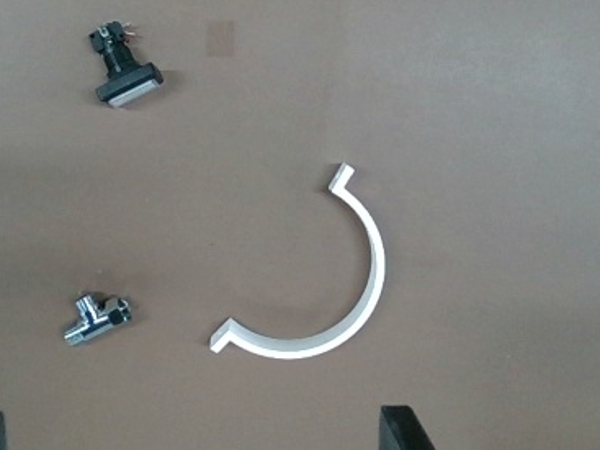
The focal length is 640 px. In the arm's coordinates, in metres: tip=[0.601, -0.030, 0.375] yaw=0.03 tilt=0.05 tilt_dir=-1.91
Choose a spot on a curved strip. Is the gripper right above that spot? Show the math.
Curved strip: at (232, 333)
Going straight down, the gripper lands at: (231, 197)
Offset right in the picture: about -0.001 m
Offset up in the picture: about -0.115 m
Picture right, in the arm's axes = (cos(yaw), sin(yaw)) = (cos(0.03), sin(0.03)) = (1.000, 0.030)
Picture up, in the arm's axes = (-sin(yaw), cos(yaw)) = (-0.030, 1.000)
Move = offset right * picture right + offset up * picture up = -0.001 * (1.000, 0.030) + (-0.115) * (-0.030, 1.000) = (0.002, -0.115) m
New position = tip + move = (0.601, -0.030) + (0.002, -0.115) = (0.603, -0.145) m
Distance to move = sqrt(0.002^2 + (-0.115)^2) = 0.115 m
Lined up (within 0.02 m)? 0.115 >= 0.02, so no
